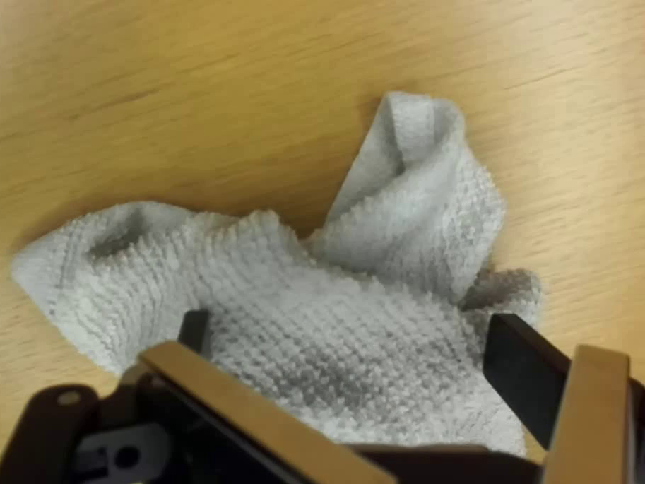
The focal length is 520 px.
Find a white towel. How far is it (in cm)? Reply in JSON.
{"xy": [351, 308], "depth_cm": 17.2}
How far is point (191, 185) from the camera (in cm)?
21.3
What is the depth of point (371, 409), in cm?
16.9
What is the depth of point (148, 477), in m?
0.112
